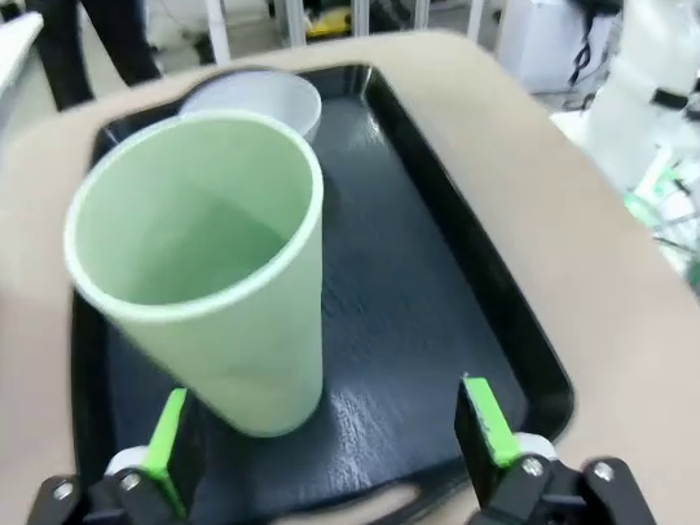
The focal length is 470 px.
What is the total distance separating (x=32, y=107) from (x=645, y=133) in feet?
9.293

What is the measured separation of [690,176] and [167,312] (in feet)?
2.366

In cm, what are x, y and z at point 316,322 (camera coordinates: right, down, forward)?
(-1.4, 2.4, 18.8)

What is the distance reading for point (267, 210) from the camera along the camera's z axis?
0.202 m

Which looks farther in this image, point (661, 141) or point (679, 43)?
point (661, 141)

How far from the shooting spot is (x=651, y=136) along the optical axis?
0.488m

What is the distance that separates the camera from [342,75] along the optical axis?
0.449 meters

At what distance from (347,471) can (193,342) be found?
0.151 meters

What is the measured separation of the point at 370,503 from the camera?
235 mm

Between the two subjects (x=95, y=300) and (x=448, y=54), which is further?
(x=448, y=54)

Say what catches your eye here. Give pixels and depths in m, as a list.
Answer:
- black tray (413, 329): 0.298 m
- white bowl (263, 100): 0.377 m
- pale green cup (206, 277): 0.229 m

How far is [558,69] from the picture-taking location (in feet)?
6.205

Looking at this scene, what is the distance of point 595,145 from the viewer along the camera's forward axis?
565 mm

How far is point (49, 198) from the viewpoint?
390 mm

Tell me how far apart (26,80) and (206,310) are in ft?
10.825

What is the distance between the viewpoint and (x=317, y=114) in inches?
13.43

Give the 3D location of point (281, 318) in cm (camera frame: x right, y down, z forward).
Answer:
(-2.2, 1.8, 14.7)

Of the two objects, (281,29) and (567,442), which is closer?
(567,442)
